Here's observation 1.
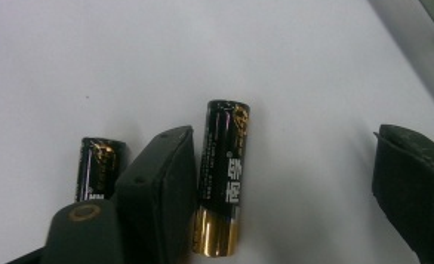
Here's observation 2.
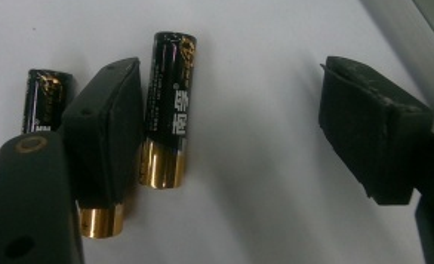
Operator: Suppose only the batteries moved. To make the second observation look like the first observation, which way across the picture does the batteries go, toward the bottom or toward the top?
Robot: Toward the bottom.
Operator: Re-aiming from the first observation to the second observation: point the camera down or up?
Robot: Down.
